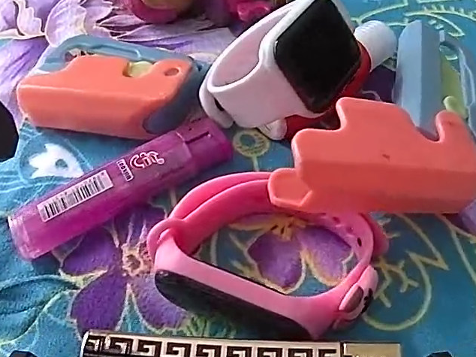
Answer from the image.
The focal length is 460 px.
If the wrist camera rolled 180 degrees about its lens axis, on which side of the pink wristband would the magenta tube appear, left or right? right
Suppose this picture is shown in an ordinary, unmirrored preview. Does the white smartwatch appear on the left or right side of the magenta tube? right
